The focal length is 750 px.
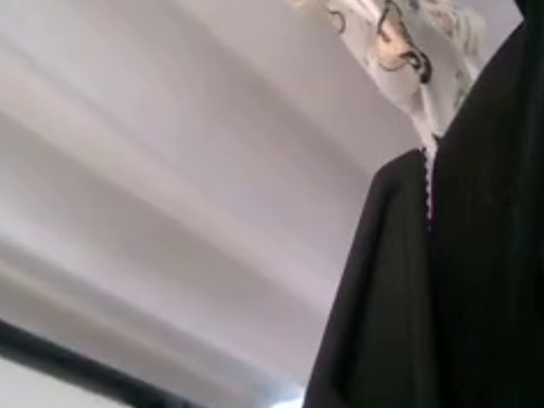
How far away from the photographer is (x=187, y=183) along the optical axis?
1106 mm

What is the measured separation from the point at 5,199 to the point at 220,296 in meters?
0.408

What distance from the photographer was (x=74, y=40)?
0.902 meters

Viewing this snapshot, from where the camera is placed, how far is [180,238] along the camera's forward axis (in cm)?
115.3

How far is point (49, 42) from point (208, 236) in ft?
1.325

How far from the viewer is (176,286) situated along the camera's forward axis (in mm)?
1195

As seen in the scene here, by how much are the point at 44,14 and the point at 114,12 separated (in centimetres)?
7.8

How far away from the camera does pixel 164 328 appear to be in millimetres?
1234

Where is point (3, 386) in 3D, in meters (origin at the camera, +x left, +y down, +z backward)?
(0.343, 0.236, -1.030)

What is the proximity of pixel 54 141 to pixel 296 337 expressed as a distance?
0.636 m

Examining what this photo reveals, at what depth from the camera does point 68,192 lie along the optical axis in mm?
1010

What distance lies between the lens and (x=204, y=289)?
48.60 inches

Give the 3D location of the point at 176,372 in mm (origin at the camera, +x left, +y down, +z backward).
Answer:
(154, 280, -1289)

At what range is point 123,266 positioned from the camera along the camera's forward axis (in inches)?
44.18

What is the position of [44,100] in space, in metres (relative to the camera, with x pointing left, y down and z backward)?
(0.263, -0.122, -0.927)

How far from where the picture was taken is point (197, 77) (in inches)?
39.93
